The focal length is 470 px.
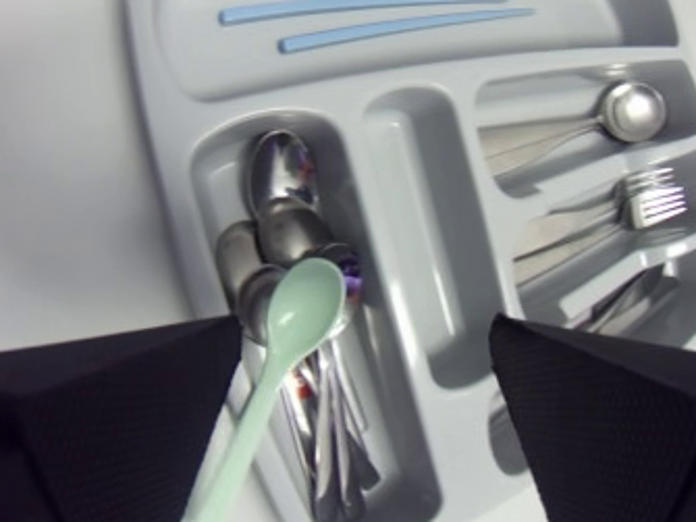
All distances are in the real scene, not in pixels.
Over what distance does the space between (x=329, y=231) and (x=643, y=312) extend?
25.3 cm

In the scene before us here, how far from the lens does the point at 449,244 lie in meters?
0.212

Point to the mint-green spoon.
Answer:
(271, 377)

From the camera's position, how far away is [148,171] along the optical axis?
0.589 feet

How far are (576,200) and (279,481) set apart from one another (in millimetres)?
234

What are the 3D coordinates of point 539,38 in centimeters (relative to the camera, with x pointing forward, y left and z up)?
(26.4, -12.4, 14.2)

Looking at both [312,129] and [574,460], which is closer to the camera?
[574,460]

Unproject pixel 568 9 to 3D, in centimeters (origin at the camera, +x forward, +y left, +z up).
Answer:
(27.8, -15.8, 17.8)

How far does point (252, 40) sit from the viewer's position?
19.2 cm

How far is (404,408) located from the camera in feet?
0.639

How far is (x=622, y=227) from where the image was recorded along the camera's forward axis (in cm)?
29.4

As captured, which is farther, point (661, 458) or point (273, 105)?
point (273, 105)

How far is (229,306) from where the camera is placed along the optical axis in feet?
0.577

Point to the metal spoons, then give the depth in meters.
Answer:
[277,217], 0.190 meters

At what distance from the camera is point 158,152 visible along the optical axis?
15.1 cm

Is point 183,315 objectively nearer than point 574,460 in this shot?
No

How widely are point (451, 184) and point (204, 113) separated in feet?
0.351

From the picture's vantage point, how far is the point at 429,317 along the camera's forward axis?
0.219m

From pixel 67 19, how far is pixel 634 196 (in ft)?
1.174
